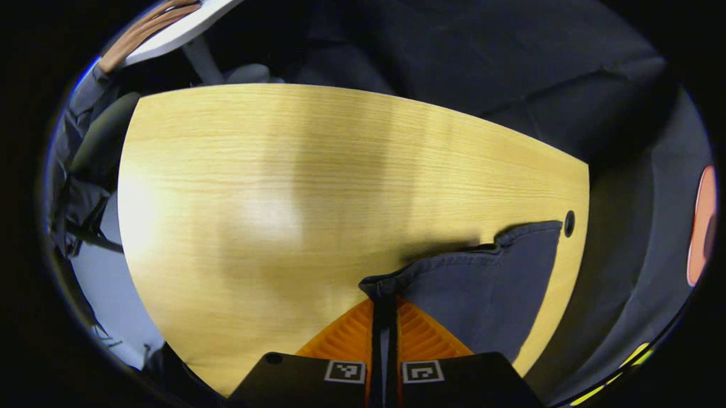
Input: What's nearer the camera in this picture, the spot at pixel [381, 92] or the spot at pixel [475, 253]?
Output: spot at pixel [475, 253]
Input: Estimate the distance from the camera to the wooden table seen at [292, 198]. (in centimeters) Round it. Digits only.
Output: 18
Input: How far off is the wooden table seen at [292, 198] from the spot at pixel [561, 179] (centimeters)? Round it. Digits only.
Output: 43
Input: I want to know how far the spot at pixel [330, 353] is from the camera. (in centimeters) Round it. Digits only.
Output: 8
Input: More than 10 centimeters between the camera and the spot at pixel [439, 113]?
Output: yes
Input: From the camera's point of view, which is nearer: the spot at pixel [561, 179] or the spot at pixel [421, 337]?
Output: spot at pixel [421, 337]
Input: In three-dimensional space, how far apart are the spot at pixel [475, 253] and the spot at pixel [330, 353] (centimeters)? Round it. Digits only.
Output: 18
